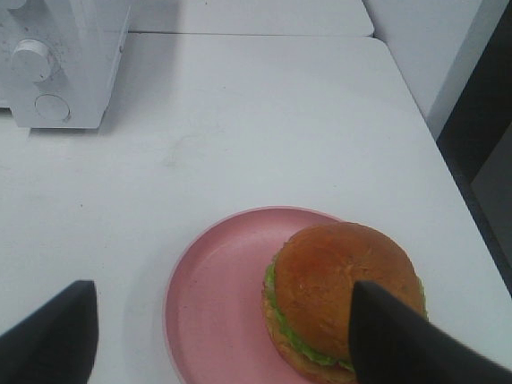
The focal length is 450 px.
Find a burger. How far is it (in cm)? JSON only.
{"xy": [311, 275], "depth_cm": 30.4}
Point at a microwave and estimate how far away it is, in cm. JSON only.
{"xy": [39, 57], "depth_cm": 42.9}
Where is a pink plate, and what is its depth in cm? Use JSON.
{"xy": [230, 368], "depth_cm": 34.8}
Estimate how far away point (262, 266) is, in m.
0.411
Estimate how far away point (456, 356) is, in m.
0.084
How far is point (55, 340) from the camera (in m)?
0.090
